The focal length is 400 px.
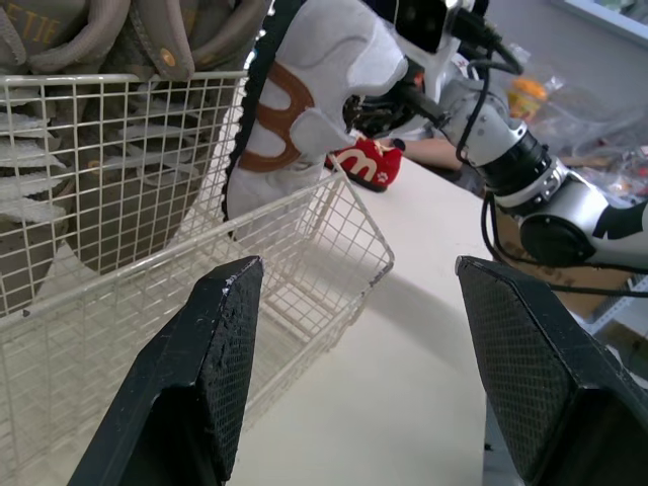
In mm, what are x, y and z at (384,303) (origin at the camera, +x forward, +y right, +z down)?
(424, 62, 67)

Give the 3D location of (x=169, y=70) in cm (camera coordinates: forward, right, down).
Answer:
(18.8, -7.4, -8.0)

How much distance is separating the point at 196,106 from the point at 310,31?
0.081 metres

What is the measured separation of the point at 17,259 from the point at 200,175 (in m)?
0.123

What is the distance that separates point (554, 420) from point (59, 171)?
22.3 centimetres

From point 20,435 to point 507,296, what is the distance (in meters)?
0.263

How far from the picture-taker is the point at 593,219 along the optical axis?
14.03 inches

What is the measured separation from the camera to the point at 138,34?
176 mm

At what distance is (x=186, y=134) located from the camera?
249 millimetres

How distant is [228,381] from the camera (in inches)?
2.76

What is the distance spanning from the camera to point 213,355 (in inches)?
2.53

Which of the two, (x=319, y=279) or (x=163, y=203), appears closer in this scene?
(x=163, y=203)

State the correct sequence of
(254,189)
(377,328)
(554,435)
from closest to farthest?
(554,435)
(254,189)
(377,328)

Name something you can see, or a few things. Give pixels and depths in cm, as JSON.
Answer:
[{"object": "small white shoe", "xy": [324, 70], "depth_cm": 22.9}]

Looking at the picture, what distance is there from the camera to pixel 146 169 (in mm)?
240

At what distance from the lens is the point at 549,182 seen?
0.363 meters

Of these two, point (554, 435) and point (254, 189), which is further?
point (254, 189)

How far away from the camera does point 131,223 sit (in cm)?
25.7
